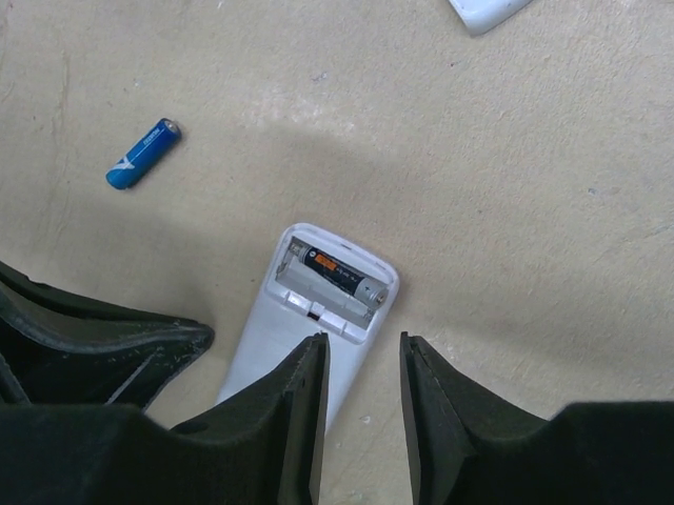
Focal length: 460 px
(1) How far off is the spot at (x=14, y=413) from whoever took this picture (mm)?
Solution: About 36 mm.
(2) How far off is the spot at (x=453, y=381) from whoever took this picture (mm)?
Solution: About 97 mm.
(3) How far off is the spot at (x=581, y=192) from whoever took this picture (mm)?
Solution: About 167 mm.
